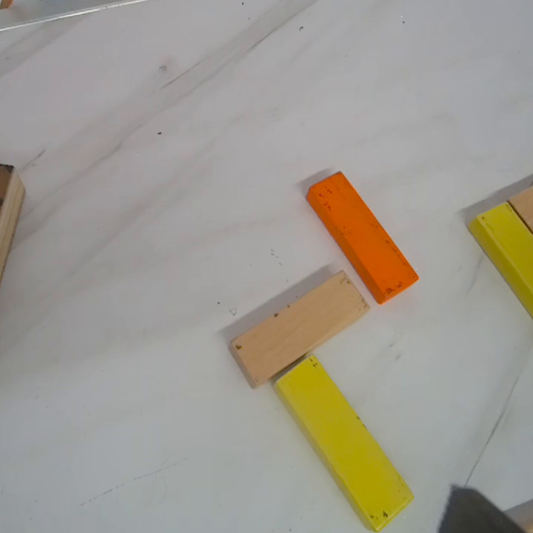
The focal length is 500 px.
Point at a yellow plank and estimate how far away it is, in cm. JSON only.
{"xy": [373, 485], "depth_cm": 27.3}
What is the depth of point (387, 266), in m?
0.328
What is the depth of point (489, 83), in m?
0.419
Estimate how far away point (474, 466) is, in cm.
29.3
